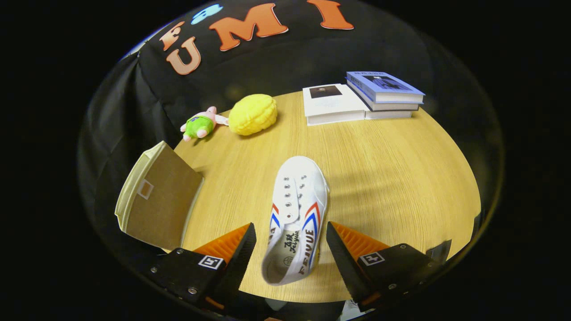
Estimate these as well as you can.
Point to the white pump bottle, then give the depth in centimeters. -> This photo doesn't show any white pump bottle.
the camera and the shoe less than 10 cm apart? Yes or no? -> No.
